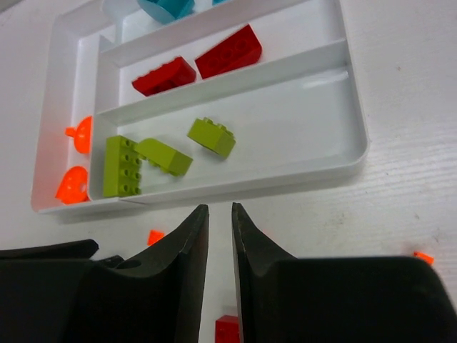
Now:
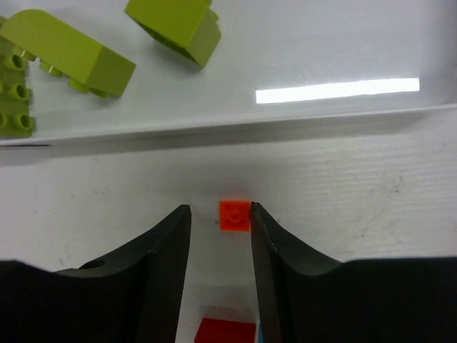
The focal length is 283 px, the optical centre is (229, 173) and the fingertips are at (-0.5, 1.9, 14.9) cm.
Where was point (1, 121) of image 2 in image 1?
[126, 189]
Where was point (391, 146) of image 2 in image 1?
[334, 194]
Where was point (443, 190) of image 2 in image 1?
[370, 221]
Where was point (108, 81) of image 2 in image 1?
[178, 167]
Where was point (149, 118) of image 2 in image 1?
[198, 185]
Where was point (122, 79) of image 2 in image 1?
[185, 166]
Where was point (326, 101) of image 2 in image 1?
[289, 165]
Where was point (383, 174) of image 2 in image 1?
[331, 212]
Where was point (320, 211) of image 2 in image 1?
[296, 238]
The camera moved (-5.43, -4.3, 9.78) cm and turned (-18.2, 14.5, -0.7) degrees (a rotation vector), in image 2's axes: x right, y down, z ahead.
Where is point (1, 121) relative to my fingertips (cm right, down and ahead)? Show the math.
In image 1: (126, 189)
Lens distortion: small
Without the rotation = (126, 189) rotated by (18.2, -14.5, 0.7) degrees = (28, 90)
Shift in y = 90 − 121 = -31 px
Pixels from centre = 90 − 173 = -83 px
Depth = (focal length × move down − pixels from centre × move ahead) / shift = (283 × (-4.3) − (-83) × 9.78) / (-31) = (-1216.9 − (-811.74)) / (-31) = -405.16 / (-31) = 13.1 cm
Right of the camera ≈ -10.7 cm
Down from the camera ≈ -2.5 cm
From the fingertips = (right, down, depth) − fingertips = (-10.7, -2.5, 13.1) − (-0.5, 1.9, 14.9) = (-10.2, -4.4, -1.8) cm
Between the fingers? no
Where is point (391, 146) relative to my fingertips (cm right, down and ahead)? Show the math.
In image 1: (334, 194)
Lens distortion: small
Without the rotation = (334, 194) rotated by (18.2, -14.5, 0.7) degrees = (259, 104)
Shift in x = 259 − 391 = -132 px
Pixels from centre = 259 − 229 = 30 px
Depth = (focal length × move right − pixels from centre × move ahead) / shift = (283 × (-5.43) − 30 × 9.78) / (-132) = (-1536.69 − 293.4) / (-132) = -1830.09 / (-132) = 13.9 cm
Right of the camera = (x − centre x) × depth / focal length = (391 − 229) × 13.9 / 283 = 8.0 cm
Down from the camera = (y − centre y) × depth / focal length = (146 − 173) × 13.9 / 283 = -1.3 cm
From the fingertips = (right, down, depth) − fingertips = (8.0, -1.3, 13.9) − (-0.5, 1.9, 14.9) = (8.5, -3.2, -1.0) cm
Between the fingers? no
